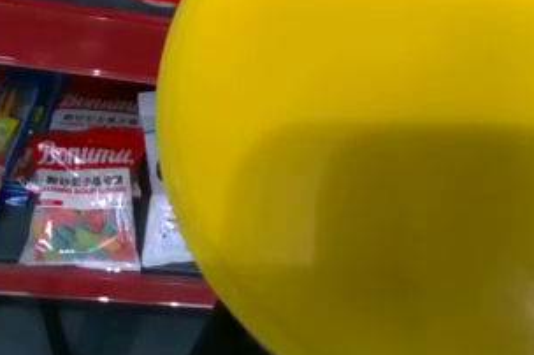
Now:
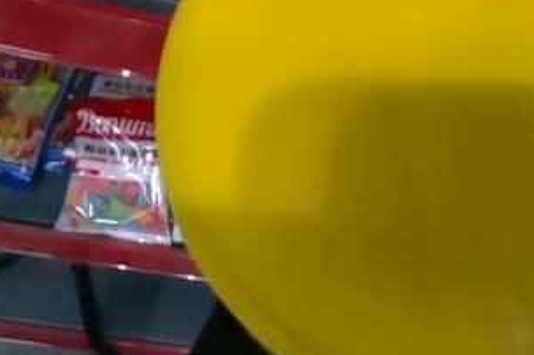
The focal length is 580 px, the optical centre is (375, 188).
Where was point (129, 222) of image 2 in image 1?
[96, 250]
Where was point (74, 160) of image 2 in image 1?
[37, 193]
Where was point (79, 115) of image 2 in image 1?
[40, 148]
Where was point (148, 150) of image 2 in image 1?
[111, 177]
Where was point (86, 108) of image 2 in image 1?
[47, 140]
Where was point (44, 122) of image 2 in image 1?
[4, 157]
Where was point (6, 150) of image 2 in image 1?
out of view
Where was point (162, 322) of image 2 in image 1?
out of view
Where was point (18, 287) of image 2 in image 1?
out of view
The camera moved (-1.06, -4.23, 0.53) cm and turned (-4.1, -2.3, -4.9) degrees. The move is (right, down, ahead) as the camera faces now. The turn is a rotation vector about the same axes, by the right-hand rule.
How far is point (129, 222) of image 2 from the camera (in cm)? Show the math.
Same point in image 1: (96, 250)
Lens distortion: small
With the camera's turn undone = (96, 250) rotated by (4.1, 2.3, 4.9) degrees = (123, 185)
Shift in y = 185 − 222 = -37 px
Pixels from centre = 185 − 188 = -3 px
Depth = (focal length × move down − pixels from centre × move ahead) ÷ shift = (580 × (-4.23) − (-3) × 0.53) ÷ (-37) = (-2453.4 − (-1.59)) ÷ (-37) = -2451.81 ÷ (-37) = 66.3 cm
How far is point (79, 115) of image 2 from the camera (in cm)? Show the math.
Same point in image 1: (40, 148)
Lens distortion: small
With the camera's turn undone = (40, 148) rotated by (4.1, 2.3, 4.9) degrees = (74, 80)
Shift in y = 80 − 115 = -35 px
Pixels from centre = 80 − 188 = -108 px
Depth = (focal length × move down − pixels from centre × move ahead) ÷ shift = (580 × (-4.23) − (-108) × 0.53) ÷ (-35) = (-2453.4 − (-57.24)) ÷ (-35) = -2396.16 ÷ (-35) = 68.5 cm
